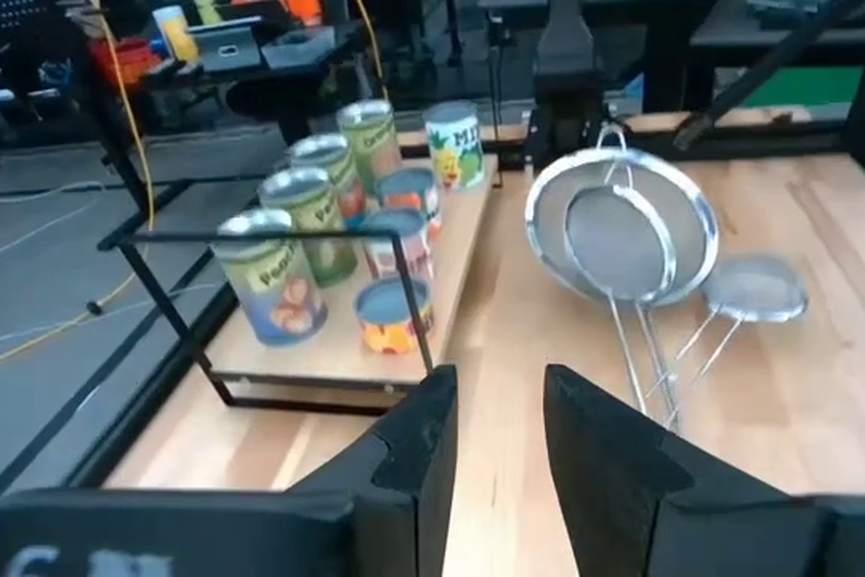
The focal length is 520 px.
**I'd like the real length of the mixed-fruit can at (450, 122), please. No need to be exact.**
My estimate is 10 cm.

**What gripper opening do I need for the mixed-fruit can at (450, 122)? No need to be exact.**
I'd say 6 cm.

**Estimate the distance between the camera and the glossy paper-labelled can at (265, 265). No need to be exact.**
Somewhere near 40 cm.

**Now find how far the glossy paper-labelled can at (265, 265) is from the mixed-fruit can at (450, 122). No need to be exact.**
Roughly 29 cm in a straight line.

